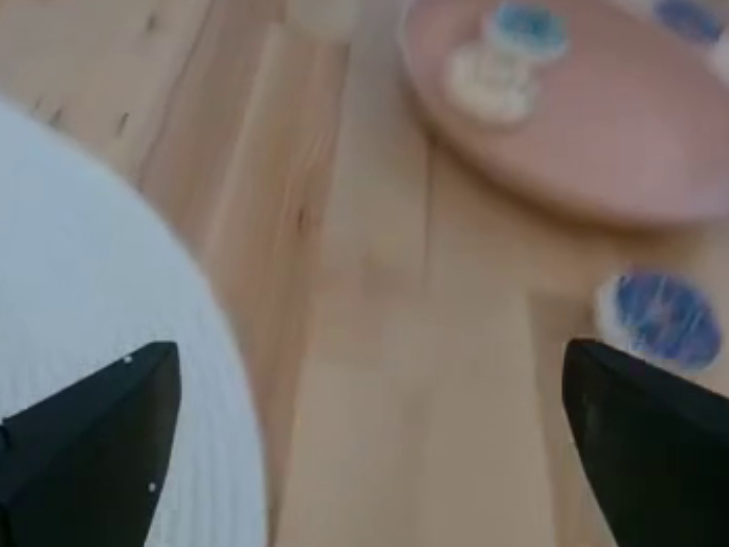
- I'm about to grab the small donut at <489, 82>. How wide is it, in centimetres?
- It measures about 4.5 centimetres.
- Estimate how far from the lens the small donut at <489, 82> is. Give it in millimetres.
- It's roughly 327 millimetres from the lens.
